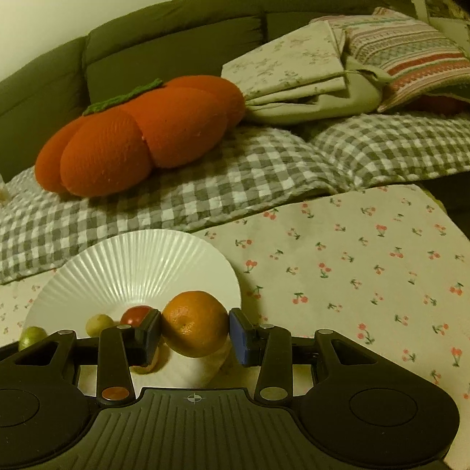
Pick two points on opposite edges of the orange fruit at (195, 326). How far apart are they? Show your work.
True size ~ 3.4 cm
Edge pixels: (195, 291), (195, 357)
Apparent size = 357 - 291 = 66 px
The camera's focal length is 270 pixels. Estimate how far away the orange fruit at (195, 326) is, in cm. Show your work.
Distance = focal length * true size / apparent size = 270 * 3.4 / 66 = 13.9 cm
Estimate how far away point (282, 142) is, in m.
0.370
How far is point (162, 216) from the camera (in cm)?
32.9
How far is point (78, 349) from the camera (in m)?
0.083
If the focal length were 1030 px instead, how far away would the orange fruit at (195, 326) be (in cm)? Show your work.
Distance = focal length * true size / apparent size = 1030 * 3.4 / 66 = 53.1 cm
